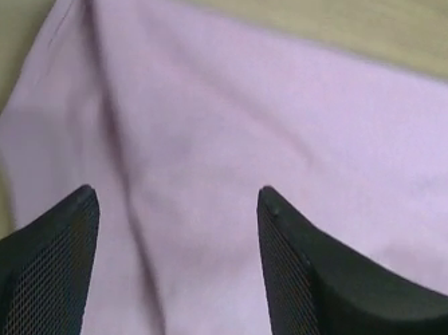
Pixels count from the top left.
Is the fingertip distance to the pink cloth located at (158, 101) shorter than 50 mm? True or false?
false
